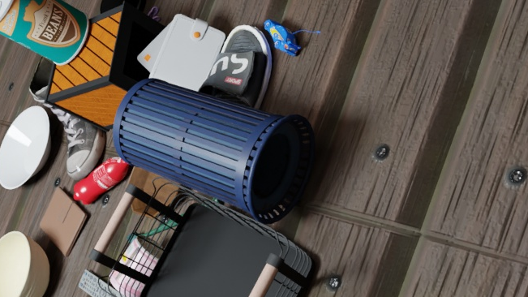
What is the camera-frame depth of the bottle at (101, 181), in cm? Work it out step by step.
Edge pixels: (75, 200), (125, 161)
Actual span across the view ~ 10.7 cm
Span in pixels = sqrt((125 - 75)**2 + (200 - 161)**2) = 63 px
Focal length ~ 740 px
Depth = focal length * actual span / span in pixels = 740 * 10.7 / 63 = 125.7 cm
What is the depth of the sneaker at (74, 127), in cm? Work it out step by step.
Edge pixels: (42, 58), (92, 170)
Actual span across the view ~ 22.1 cm
Span in pixels = sqrt((92 - 42)**2 + (170 - 58)**2) = 123 px
Depth = focal length * actual span / span in pixels = 740 * 22.1 / 123 = 133.0 cm
